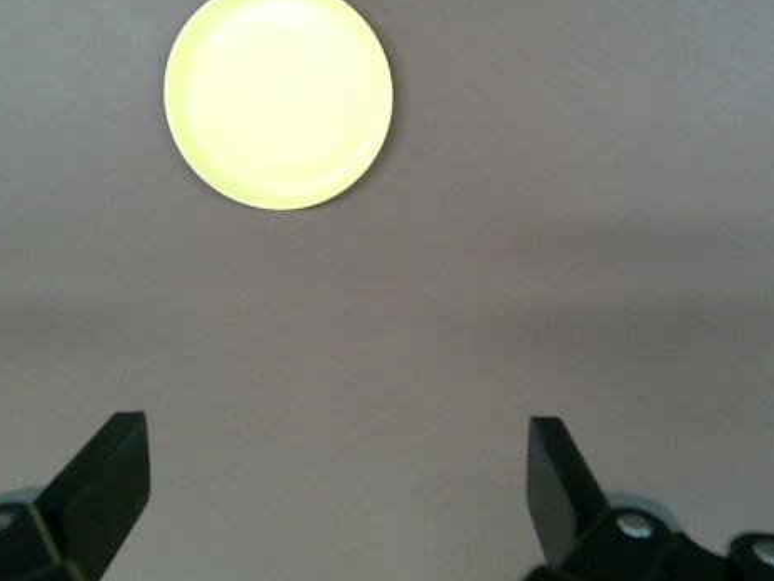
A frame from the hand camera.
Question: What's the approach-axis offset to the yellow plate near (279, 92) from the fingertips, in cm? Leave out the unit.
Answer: 38.6

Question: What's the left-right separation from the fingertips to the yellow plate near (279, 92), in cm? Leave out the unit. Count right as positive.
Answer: -7.5

